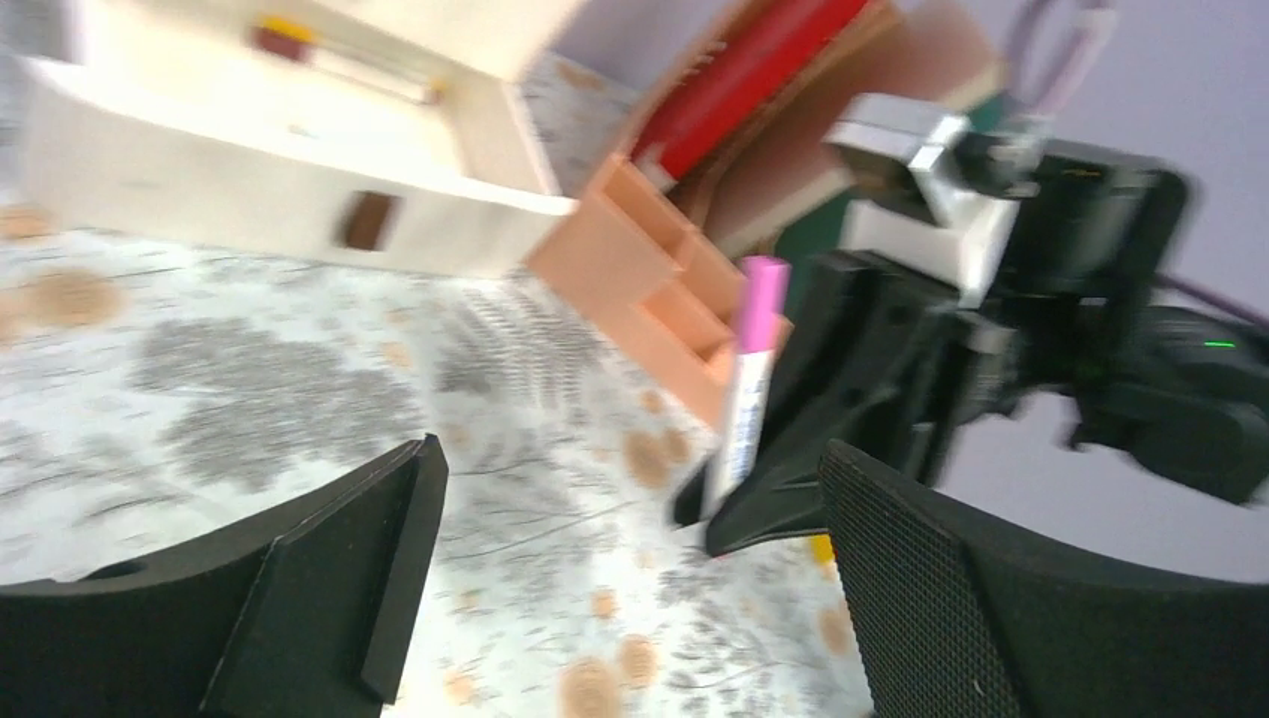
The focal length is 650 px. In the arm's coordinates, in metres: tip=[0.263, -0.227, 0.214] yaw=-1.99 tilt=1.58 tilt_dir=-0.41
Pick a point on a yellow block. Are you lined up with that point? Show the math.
Yellow block: at (297, 29)
Where the gripper would land if it went straight down: (308, 651)
Offset right in the picture ≈ -0.134 m
Offset up in the picture ≈ 0.339 m
Picture right, in the arm's axes = (cos(yaw), sin(yaw)) = (cos(-1.99), sin(-1.99)) = (-0.407, -0.913)
Picture up, in the arm's axes = (-sin(yaw), cos(yaw)) = (0.913, -0.407)
Move = offset right · picture right + offset up · picture up = -0.134 · (-0.407, -0.913) + 0.339 · (0.913, -0.407) = (0.364, -0.016) m
New position = tip + move = (0.263, -0.227) + (0.364, -0.016) = (0.627, -0.243) m
Distance to move = √(0.364² + (-0.016)²) = 0.364 m
Lined up (within 0.02 m)? 0.364 ≥ 0.02, so no
